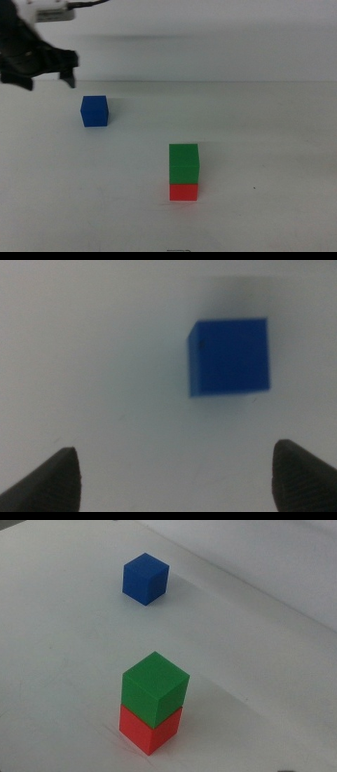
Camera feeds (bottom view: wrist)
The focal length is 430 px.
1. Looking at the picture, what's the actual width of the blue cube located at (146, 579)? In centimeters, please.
8.0
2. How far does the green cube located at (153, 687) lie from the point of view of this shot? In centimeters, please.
44.1
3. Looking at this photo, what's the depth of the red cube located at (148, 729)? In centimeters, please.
47.2
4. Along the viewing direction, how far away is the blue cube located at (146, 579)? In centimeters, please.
65.1
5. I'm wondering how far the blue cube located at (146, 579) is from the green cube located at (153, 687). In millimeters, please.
265
